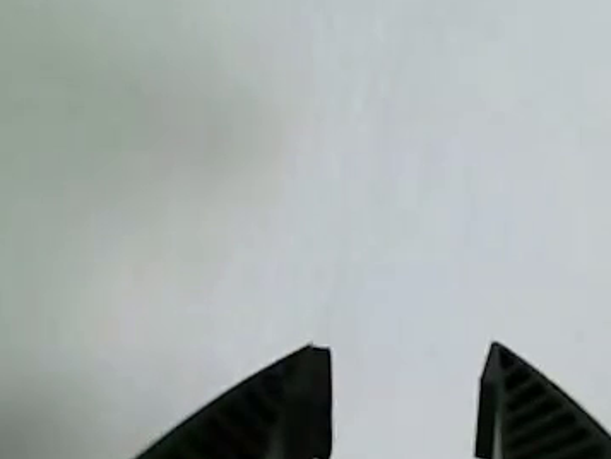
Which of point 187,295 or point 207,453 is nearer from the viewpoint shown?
point 207,453

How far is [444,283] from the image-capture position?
186mm

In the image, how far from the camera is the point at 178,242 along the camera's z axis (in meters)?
0.188

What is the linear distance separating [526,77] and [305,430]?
0.106m

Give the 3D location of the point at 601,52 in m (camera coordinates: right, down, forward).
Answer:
(0.070, -0.042, 0.182)

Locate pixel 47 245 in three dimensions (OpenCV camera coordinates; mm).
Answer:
(-61, 4, 189)

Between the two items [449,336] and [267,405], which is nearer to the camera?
[267,405]

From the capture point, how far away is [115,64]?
0.610 ft

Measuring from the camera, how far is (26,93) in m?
0.187

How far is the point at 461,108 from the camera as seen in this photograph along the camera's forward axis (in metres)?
0.184

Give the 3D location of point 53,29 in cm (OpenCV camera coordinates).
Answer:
(-5.8, -4.6, 18.6)

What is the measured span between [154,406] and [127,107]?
0.072m

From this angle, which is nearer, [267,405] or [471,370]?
[267,405]

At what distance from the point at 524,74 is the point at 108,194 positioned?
0.336 ft

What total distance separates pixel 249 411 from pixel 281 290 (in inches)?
3.00

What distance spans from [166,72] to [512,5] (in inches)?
3.25

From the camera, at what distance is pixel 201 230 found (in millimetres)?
188

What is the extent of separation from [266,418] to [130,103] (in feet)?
0.328

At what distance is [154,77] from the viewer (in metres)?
0.186

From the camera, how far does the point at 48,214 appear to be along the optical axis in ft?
0.619

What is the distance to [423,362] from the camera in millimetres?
188
